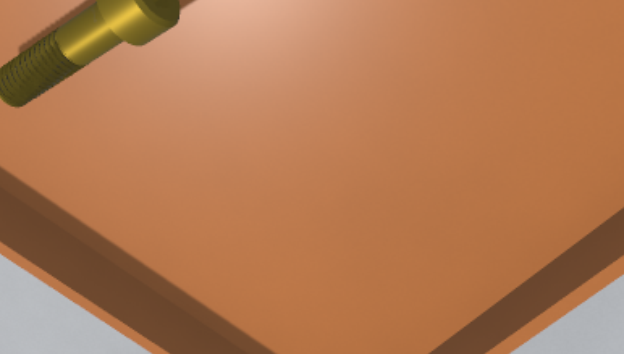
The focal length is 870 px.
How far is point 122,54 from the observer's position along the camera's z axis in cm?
19.3

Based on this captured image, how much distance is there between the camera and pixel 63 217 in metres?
0.224

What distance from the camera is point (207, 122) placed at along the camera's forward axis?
0.199m

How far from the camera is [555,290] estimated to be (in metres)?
0.191

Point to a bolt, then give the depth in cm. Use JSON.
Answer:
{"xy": [94, 31], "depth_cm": 17.7}

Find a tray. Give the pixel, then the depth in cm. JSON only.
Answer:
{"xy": [338, 42], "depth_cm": 18.1}

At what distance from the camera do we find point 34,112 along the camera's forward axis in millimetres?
207

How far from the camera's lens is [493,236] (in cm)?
20.0

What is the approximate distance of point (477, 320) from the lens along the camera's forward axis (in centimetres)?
21.3

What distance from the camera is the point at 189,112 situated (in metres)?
0.198
